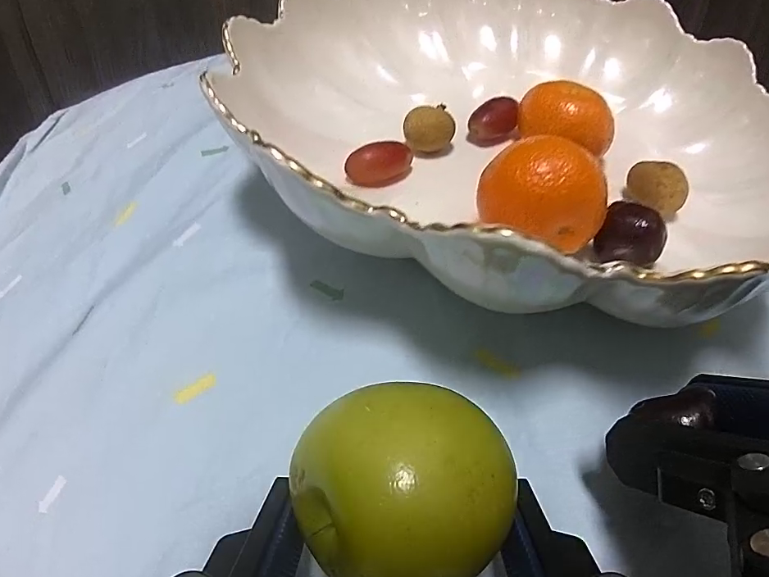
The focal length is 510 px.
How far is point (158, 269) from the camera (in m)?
0.19
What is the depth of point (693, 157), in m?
0.23
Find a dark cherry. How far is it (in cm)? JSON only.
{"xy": [631, 233], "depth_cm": 16.6}
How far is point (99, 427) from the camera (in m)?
0.15
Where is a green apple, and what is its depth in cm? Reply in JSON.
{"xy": [403, 473], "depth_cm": 8.6}
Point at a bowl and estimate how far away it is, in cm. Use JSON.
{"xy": [321, 81], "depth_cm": 22.4}
